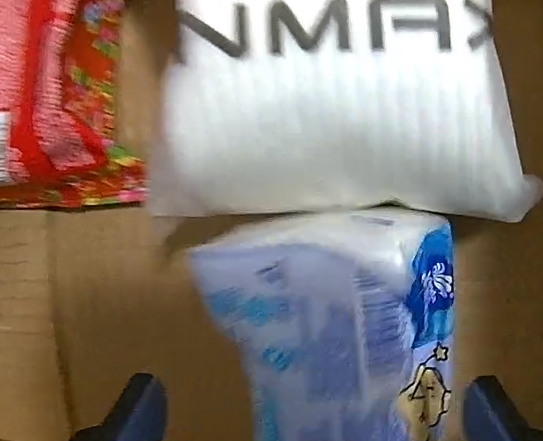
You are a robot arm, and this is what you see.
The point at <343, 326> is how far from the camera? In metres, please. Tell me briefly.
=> 0.118m, roughly.
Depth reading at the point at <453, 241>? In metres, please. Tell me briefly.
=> Approximately 0.149m.
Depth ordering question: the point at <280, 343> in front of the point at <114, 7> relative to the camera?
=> yes
